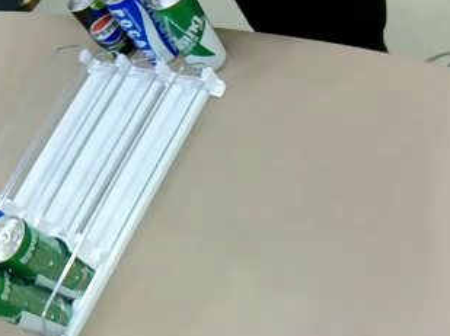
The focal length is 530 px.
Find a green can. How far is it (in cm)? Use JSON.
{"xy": [19, 249], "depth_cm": 50.4}
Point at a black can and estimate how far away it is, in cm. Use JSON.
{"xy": [88, 6], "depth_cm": 67.3}
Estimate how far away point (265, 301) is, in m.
0.519
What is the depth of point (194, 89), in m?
0.664
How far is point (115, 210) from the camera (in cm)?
64.3
